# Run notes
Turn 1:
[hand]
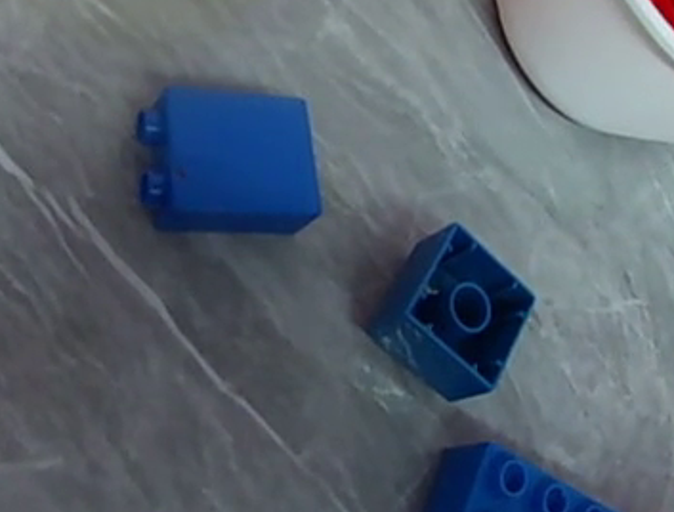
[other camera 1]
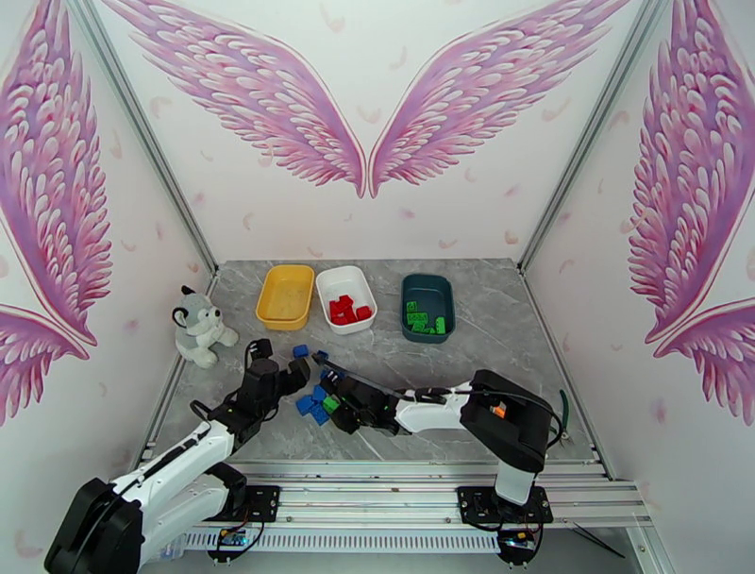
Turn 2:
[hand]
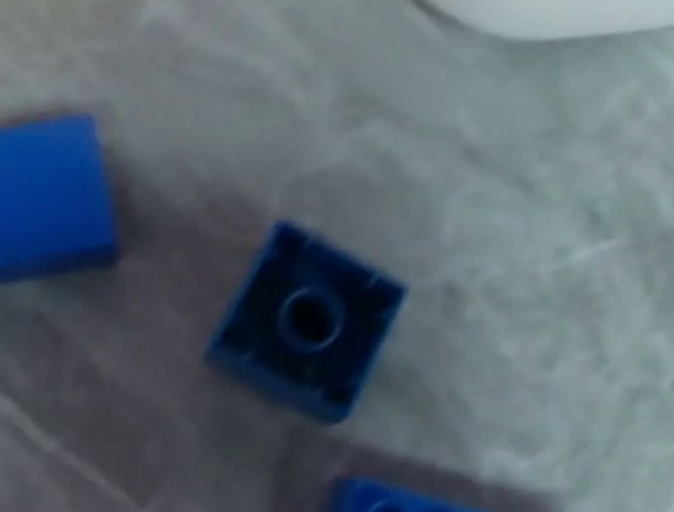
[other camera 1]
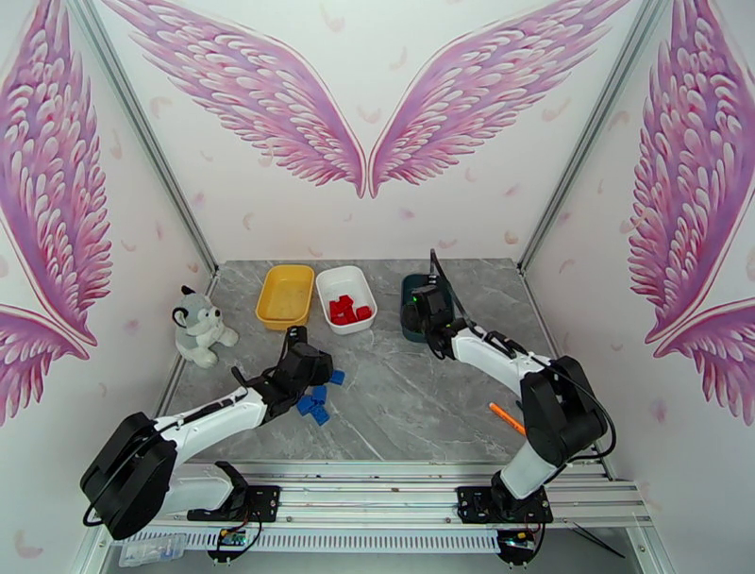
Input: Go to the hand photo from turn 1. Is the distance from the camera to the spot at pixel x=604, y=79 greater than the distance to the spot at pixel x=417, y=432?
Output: yes
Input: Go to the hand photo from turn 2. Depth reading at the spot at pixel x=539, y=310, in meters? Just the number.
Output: 0.203
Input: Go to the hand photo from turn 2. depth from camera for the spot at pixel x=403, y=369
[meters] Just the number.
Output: 0.190
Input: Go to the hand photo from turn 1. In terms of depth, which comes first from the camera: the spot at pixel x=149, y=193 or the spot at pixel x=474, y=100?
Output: spot at pixel x=149, y=193
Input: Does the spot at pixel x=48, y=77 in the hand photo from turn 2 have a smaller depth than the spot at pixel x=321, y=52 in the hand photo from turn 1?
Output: yes
